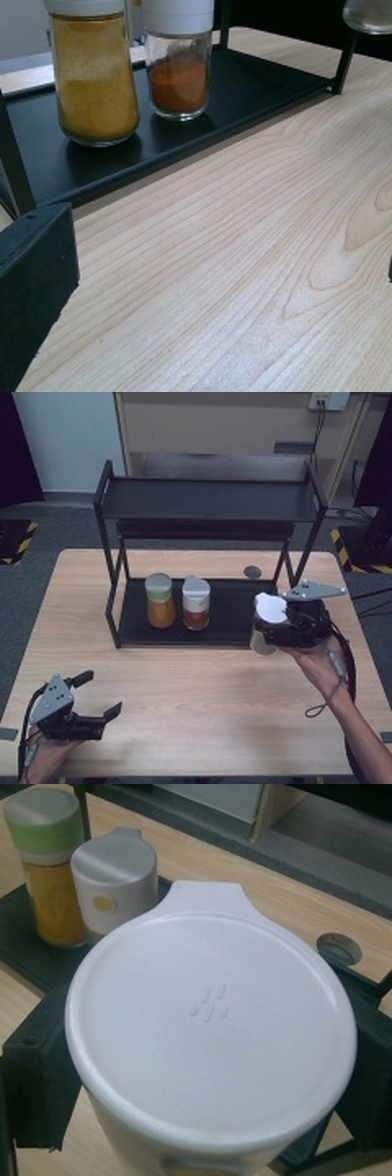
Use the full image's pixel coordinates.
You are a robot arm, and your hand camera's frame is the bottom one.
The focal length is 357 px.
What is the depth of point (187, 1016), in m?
0.077
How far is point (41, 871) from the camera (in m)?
0.331
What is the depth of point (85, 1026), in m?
0.074
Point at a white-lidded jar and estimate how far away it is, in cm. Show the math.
Position in the image: (211, 1029)
Opposite edges: (119, 928), (288, 1143)
Size in the image = sqrt((288 - 119)^2 + (1143 - 928)^2) = 273 px
True size ≈ 6.2 cm
Distance = focal length * true size / size in the image = 357 * 6.2 / 273 = 8.1 cm
